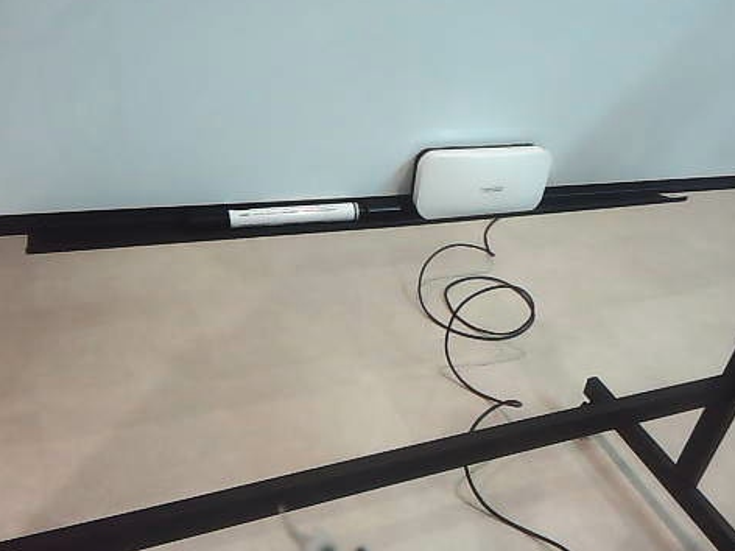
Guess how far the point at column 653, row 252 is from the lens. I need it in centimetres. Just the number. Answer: 206.6
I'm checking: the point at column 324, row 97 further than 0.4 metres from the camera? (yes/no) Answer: Yes
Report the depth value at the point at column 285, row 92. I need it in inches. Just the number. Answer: 21.5
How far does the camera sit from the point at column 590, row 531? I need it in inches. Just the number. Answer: 46.7
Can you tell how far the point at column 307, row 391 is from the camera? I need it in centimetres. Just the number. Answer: 141.6
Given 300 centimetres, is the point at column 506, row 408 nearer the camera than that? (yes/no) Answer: Yes
